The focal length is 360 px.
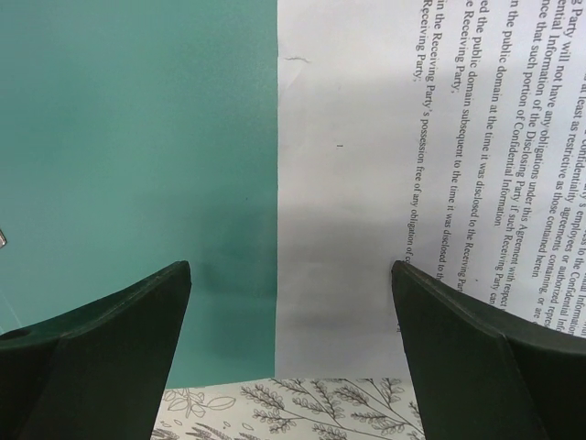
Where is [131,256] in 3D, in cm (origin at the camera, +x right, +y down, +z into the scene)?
(-8.4, 1.7, 18.6)

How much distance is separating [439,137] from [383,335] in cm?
8.9

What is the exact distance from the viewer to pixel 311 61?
13.3 cm

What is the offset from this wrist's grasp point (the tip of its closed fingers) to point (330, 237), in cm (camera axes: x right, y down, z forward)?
(1.7, -1.3, 0.5)

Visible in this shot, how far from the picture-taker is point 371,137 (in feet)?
0.446

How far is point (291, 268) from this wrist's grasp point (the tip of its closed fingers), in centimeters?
1.4

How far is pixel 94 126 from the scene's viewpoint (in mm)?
165

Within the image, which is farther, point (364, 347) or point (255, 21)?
point (364, 347)

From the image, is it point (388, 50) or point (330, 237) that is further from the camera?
point (330, 237)

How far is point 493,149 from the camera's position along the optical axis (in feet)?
0.415

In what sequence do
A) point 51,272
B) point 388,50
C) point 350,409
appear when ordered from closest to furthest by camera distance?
point 388,50
point 350,409
point 51,272

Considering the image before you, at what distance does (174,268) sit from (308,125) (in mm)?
74

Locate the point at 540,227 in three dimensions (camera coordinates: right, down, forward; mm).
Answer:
(91, 1, 131)

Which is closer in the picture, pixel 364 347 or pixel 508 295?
pixel 508 295

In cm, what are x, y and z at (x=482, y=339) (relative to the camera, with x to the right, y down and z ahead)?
(4.1, 2.5, 7.7)

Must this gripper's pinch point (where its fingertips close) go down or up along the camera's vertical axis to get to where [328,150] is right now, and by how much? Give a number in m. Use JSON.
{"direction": "up", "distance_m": 0.048}

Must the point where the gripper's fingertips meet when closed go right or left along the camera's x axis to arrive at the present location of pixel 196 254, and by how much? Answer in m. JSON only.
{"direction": "left", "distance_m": 0.046}

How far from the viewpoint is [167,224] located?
174 millimetres

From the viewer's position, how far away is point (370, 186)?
0.467 feet

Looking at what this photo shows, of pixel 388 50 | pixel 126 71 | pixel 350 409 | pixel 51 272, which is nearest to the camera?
pixel 388 50

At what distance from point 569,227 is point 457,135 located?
5.3 centimetres

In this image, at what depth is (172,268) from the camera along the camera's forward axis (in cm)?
13.2

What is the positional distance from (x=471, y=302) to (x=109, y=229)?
168 millimetres

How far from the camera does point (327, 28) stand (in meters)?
0.128

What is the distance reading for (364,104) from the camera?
133 millimetres

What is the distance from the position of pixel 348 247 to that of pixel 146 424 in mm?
96

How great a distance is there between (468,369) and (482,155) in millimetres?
78
